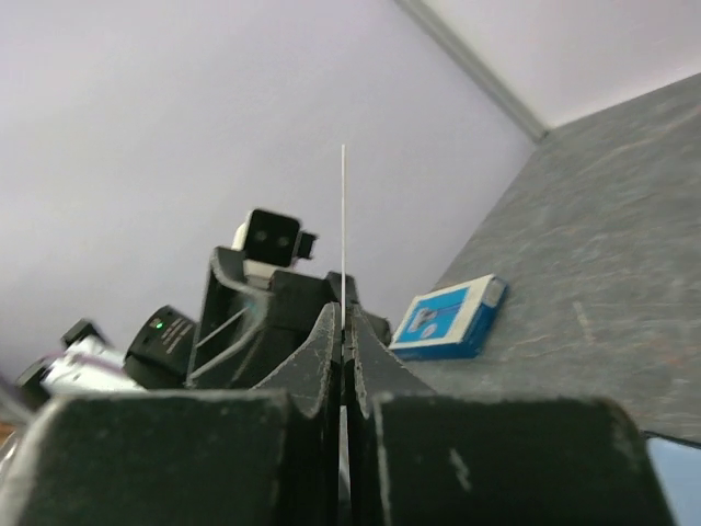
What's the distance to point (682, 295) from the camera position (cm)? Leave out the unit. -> 36.0
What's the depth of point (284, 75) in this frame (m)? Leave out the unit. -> 0.794
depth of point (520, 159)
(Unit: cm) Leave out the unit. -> 90.2
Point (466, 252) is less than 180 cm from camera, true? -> yes
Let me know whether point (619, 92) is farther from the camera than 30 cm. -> yes
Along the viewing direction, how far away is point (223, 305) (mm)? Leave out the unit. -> 264
